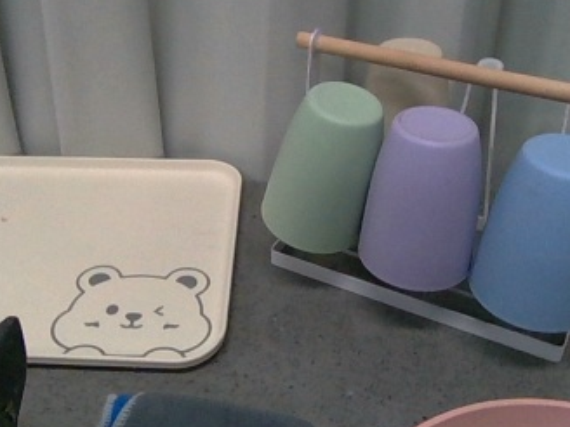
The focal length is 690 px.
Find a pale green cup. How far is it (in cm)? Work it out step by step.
Location: (313, 205)
Opposite edges: (302, 250), (344, 83)
Size in pixels = √((344 − 302)² + (250 − 83)²) = 172 px
Physical size ≈ 12.4 cm
Distance = focal length × physical size ÷ size in pixels = 690 × 12.4 ÷ 172 = 49.7 cm
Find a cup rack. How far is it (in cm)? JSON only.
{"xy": [452, 309], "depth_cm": 49.8}
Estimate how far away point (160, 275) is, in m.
0.558
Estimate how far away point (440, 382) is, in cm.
46.1
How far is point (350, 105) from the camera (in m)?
0.465
